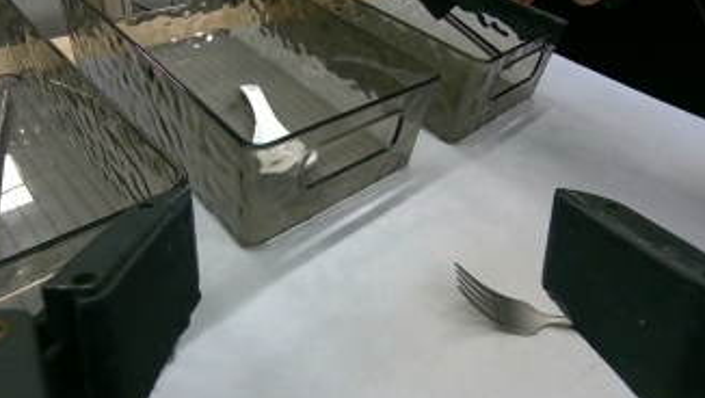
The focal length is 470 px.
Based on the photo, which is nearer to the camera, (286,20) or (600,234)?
(600,234)

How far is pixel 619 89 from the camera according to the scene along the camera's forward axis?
1.710 ft

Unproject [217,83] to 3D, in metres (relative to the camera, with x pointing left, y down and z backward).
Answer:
(0.116, -0.099, -0.393)

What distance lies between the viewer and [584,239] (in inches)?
3.45

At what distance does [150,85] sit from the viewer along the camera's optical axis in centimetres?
27.9

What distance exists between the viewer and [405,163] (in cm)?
34.9

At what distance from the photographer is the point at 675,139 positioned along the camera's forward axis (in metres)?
0.458

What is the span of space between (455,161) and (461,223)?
70 millimetres

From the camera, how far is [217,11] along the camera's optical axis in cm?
44.9

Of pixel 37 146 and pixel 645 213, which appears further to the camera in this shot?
pixel 645 213

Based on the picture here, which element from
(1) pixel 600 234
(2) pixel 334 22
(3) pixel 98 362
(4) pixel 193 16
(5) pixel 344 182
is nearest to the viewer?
(3) pixel 98 362

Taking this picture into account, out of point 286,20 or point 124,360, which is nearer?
point 124,360

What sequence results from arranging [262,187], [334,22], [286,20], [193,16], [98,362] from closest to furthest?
[98,362]
[262,187]
[334,22]
[286,20]
[193,16]

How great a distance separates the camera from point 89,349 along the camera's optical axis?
0.063 m

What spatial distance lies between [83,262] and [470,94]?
0.327 m

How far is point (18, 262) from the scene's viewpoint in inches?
6.23

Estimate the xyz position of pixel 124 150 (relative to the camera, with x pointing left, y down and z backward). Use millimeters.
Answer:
(119, -25, -239)

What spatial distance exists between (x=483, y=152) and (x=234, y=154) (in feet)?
0.747

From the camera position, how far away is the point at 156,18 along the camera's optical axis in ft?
1.358

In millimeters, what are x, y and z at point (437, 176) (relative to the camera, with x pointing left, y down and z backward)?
(-63, -17, -353)

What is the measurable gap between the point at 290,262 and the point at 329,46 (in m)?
0.189

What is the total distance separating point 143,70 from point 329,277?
0.547 ft

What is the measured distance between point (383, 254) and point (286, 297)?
67 mm
